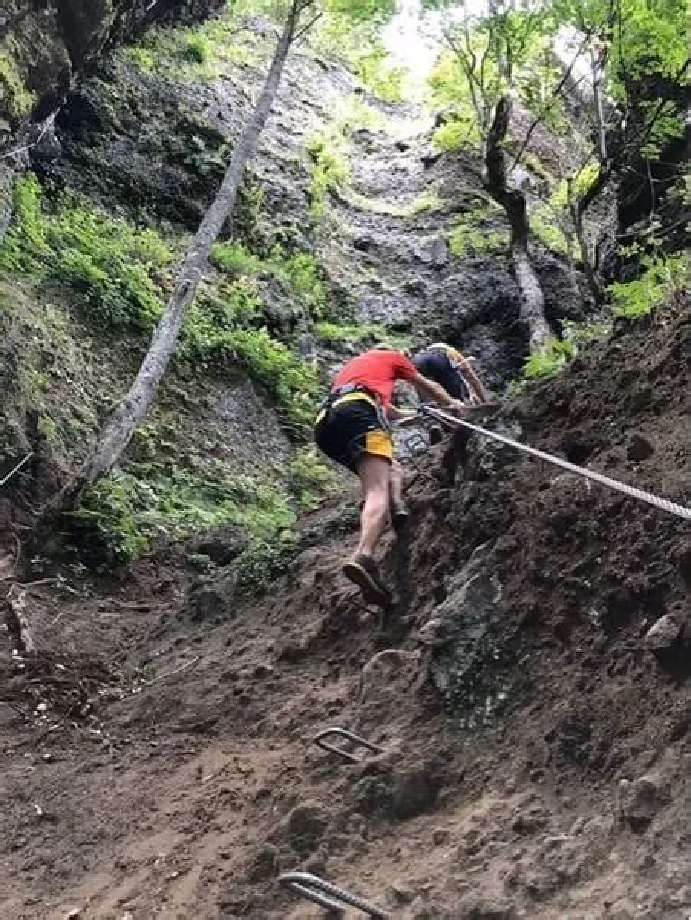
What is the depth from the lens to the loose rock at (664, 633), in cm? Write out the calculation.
Opposite edges: (647, 649), (676, 620)
True size across the view ≈ 16.5 cm
Apparent size = √((676 − 647)² + (649 − 620)²) = 41 px
Focal length ≈ 910 px
Depth = focal length × true size / apparent size = 910 × 16.5 / 41 = 366.2 cm
